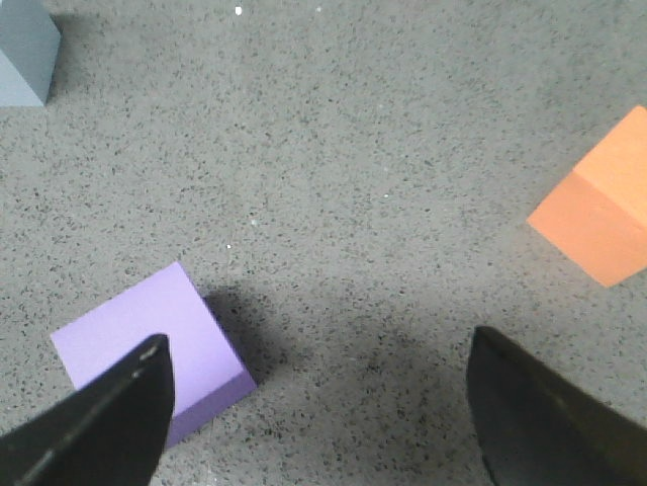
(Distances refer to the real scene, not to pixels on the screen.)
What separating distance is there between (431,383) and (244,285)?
0.116m

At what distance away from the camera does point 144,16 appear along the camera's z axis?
36.1 cm

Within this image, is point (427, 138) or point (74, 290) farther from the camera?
point (427, 138)

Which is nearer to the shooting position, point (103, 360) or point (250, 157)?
point (103, 360)

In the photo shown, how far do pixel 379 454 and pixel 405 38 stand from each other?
10.81 inches

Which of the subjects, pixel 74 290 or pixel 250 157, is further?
pixel 250 157

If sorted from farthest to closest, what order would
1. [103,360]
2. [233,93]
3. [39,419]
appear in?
[233,93] → [103,360] → [39,419]

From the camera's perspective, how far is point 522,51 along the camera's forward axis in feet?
1.179

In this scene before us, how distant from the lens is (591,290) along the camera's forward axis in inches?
11.45

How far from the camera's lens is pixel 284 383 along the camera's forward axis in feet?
0.873

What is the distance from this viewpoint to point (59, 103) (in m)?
0.331

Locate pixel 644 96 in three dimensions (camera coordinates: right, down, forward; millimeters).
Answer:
(224, -93, 347)

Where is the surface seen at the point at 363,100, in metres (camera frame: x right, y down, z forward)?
(0.029, -0.089, 0.339)

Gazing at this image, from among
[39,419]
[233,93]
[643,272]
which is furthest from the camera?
[233,93]

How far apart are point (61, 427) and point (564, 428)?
0.250ft

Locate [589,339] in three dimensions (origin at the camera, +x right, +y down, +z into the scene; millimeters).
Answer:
(150, 60, 280)

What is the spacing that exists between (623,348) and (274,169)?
226 millimetres

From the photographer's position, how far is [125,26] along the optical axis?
0.358 metres

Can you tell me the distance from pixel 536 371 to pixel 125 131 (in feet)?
0.979

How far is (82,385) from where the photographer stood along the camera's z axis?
20.6 cm

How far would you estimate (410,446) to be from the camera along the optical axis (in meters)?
0.256

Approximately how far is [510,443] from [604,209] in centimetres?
19.6

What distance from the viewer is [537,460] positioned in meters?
0.085
